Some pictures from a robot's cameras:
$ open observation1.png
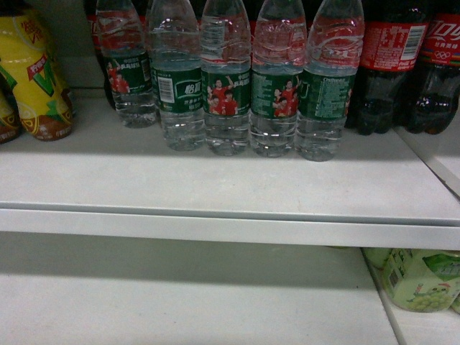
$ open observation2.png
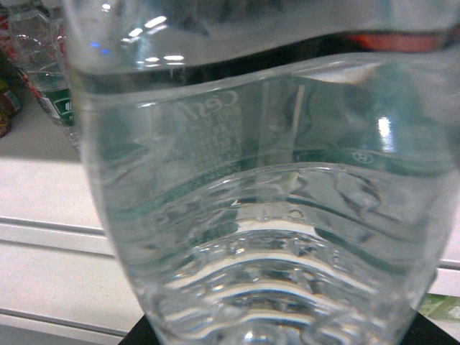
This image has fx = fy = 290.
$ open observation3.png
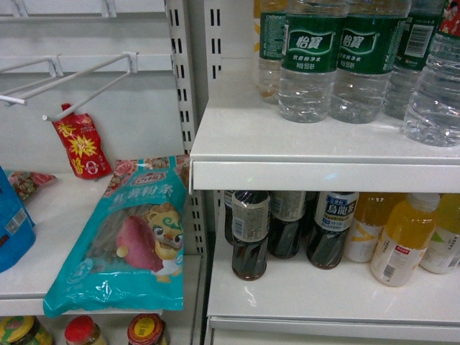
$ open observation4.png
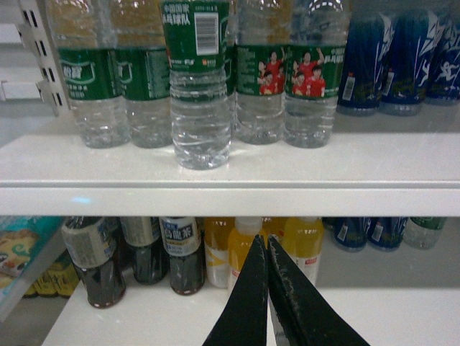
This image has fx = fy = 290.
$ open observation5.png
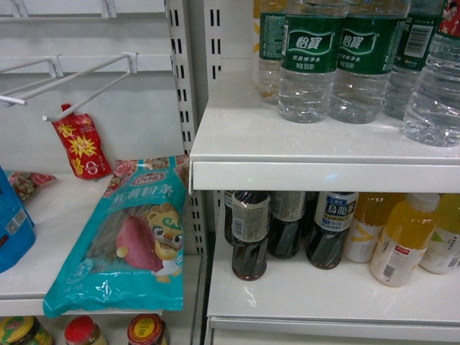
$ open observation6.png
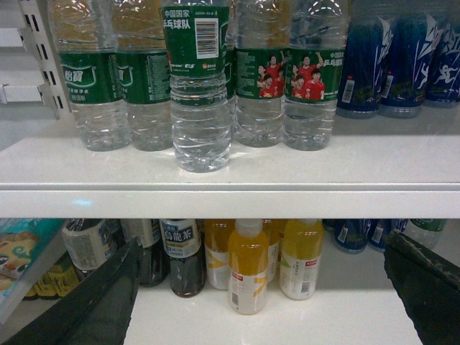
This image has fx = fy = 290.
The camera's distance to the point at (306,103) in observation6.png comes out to 0.331 m.
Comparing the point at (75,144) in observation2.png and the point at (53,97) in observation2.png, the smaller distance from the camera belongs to the point at (53,97) in observation2.png.
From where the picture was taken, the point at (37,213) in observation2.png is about 0.386 m away.
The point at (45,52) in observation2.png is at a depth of 0.335 m.
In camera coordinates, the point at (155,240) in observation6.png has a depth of 0.503 m.
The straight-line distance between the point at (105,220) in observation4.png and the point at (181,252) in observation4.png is 0.129 m.
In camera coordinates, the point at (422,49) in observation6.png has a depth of 0.426 m.
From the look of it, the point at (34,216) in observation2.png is 0.383 m from the camera.
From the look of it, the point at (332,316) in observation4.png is 0.063 m from the camera.
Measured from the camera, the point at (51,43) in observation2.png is 0.332 m away.
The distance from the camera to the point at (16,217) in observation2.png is 0.384 m.
